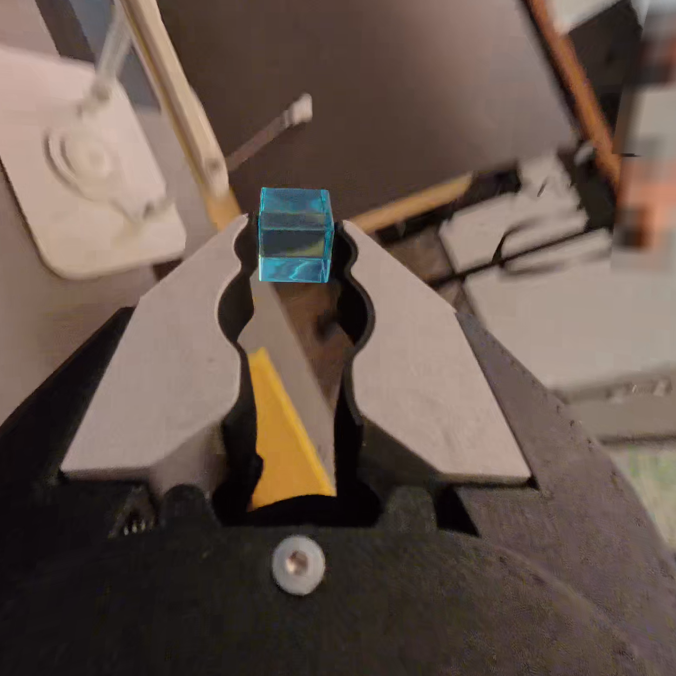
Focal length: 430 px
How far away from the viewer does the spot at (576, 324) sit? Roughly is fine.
427 cm
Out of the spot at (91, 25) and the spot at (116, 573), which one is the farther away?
the spot at (91, 25)
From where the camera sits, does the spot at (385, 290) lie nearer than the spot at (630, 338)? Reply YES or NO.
YES
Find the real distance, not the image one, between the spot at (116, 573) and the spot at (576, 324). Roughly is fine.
476 cm
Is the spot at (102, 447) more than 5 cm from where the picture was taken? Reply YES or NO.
YES
